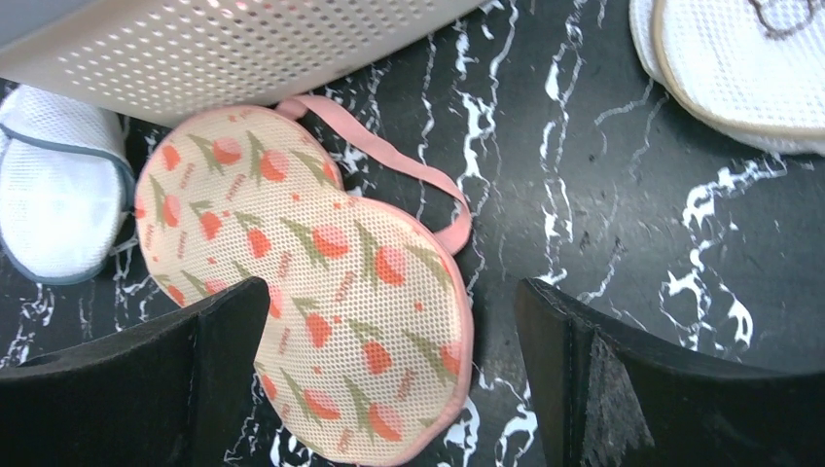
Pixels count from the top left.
end effector tip to the pink loop strap distance (centimetres) = 15
